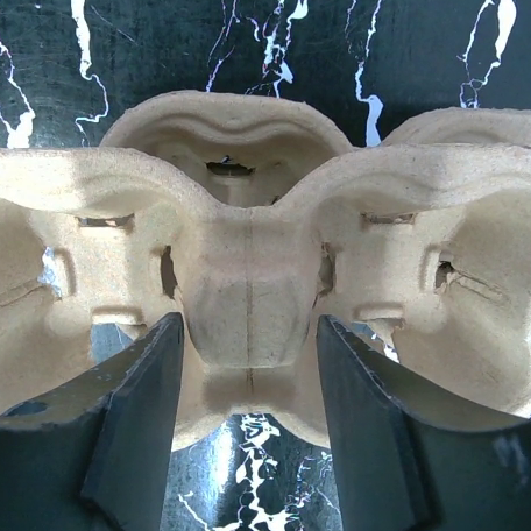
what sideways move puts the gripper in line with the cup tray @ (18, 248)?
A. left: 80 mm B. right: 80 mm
A.
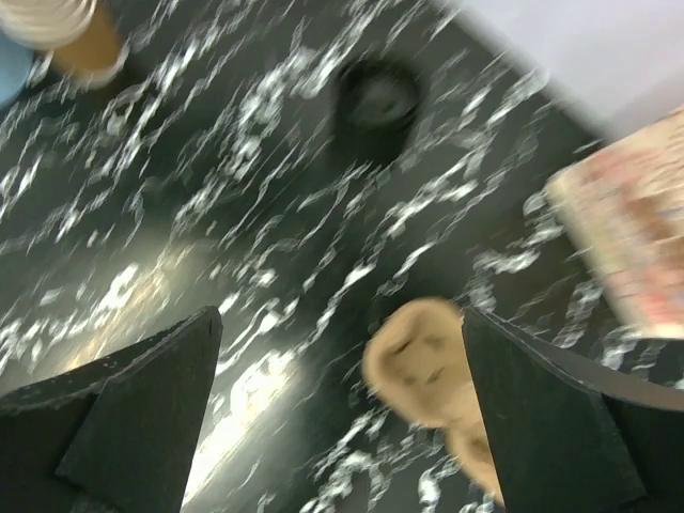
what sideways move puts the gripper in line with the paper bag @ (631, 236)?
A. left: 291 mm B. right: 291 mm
B.
